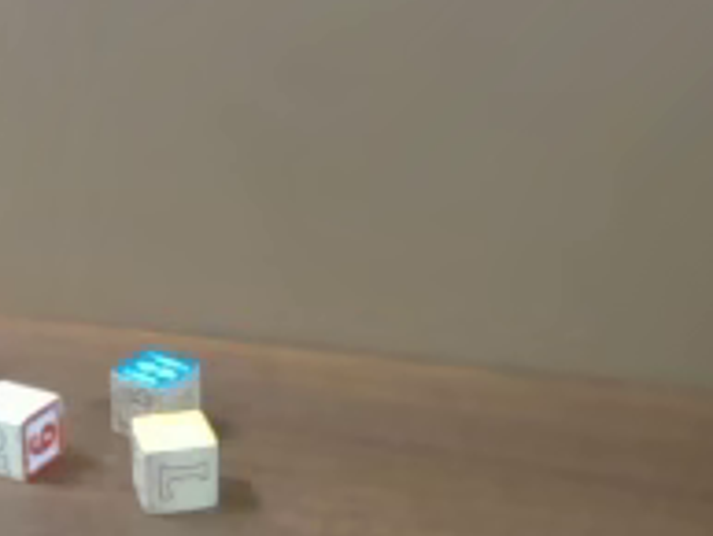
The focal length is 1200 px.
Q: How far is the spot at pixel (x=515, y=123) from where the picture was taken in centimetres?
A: 59.5
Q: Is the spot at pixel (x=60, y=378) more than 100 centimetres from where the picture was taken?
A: No.
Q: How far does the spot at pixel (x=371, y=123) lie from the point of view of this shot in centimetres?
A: 60.5
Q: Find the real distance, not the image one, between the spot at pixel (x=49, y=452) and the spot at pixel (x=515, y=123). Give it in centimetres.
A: 27.1
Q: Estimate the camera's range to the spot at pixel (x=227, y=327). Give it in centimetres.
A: 65.4
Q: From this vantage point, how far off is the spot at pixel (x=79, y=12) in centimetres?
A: 60.8
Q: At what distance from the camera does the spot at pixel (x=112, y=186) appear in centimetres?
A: 63.6
